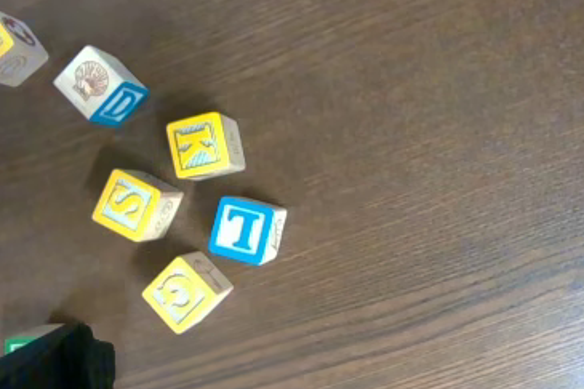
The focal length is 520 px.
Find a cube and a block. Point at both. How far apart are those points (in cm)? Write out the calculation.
Cube: pixel (96, 84), depth ≈ 28.4 cm
Block: pixel (189, 287), depth ≈ 27.2 cm
Gap in the image plane ≈ 12.2 cm
Depth gap = 28.4 − 27.2 = 1.2 cm
Straight-line distance = √(gap in the image plane² + depth gap²) = √(12.2² + 1.2²) = 12.3 cm
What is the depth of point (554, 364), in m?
0.28
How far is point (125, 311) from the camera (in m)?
0.31
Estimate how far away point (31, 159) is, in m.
0.32
